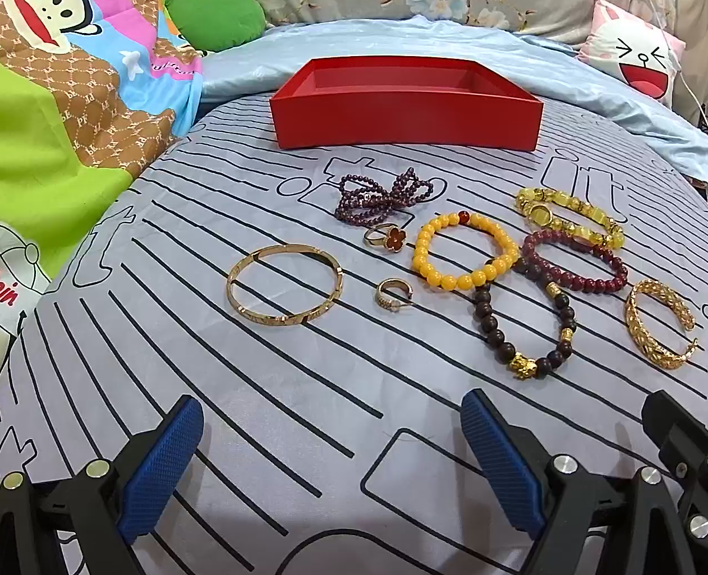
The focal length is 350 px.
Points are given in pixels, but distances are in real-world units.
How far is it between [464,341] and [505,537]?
3.35 inches

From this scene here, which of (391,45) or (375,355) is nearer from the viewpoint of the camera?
(375,355)

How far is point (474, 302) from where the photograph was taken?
0.528 ft

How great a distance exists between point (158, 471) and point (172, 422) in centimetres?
1.9

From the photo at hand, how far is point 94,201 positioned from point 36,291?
0.107 meters

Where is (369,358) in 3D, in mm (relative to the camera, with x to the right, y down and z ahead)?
(7, 30, 142)

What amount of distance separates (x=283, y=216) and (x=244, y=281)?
0.192ft

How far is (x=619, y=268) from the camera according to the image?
0.168 meters

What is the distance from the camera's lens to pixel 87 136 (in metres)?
0.280

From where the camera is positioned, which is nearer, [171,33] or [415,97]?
[415,97]

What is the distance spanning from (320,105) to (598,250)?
0.776ft

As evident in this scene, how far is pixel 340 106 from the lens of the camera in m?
0.259

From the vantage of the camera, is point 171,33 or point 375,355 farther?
point 171,33

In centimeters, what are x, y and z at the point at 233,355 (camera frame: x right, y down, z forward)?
(-5.4, 3.1, 14.6)

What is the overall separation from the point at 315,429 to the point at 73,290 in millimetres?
194

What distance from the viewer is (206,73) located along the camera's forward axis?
1.568 feet

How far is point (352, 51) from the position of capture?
51.9 centimetres

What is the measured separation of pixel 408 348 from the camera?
0.145 metres

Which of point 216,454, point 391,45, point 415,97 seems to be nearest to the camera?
point 216,454

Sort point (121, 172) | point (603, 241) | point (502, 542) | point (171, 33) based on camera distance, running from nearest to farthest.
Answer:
1. point (502, 542)
2. point (603, 241)
3. point (121, 172)
4. point (171, 33)

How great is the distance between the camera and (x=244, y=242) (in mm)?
201

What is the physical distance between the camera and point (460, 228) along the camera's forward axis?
7.96 inches

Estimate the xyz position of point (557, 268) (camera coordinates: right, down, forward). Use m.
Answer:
(0.113, -0.011, 0.168)
